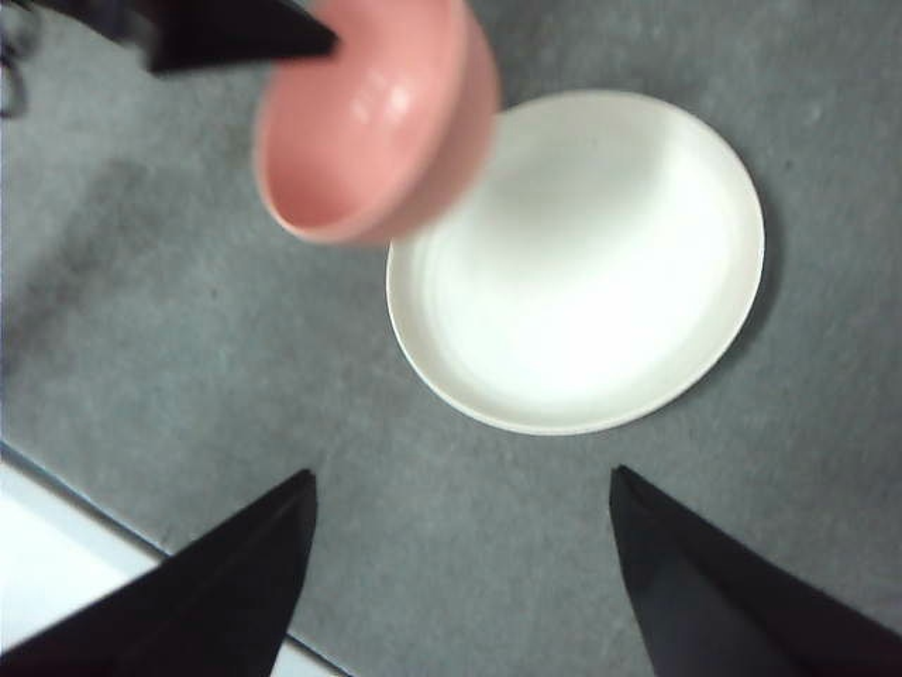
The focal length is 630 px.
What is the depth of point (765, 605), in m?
0.075
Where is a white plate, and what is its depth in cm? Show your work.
Position in the image: (587, 282)
Endpoints: (462, 410), (705, 125)
Apparent size = √((705 − 462)² + (410 − 125)²) = 375 px
Actual size ≈ 20.1 cm
Distance from the camera = focal length × actual size / apparent size = 630 × 20.1 / 375 = 33.8 cm
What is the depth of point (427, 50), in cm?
30.7
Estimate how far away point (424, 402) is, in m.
0.363
